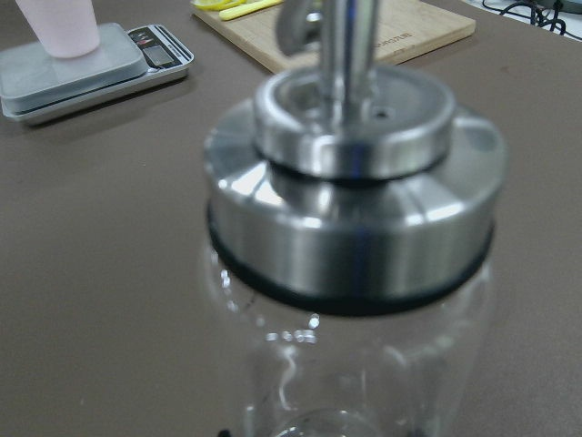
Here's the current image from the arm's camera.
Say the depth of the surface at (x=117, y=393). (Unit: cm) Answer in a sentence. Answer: As far as I can tell, the surface at (x=117, y=393) is 22.6 centimetres from the camera.
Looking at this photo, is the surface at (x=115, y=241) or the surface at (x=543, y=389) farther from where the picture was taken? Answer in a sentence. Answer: In this photo, of the surface at (x=115, y=241) and the surface at (x=543, y=389), the more distant one is the surface at (x=115, y=241).
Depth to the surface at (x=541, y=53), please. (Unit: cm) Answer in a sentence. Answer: The distance from the camera to the surface at (x=541, y=53) is 45.9 centimetres.
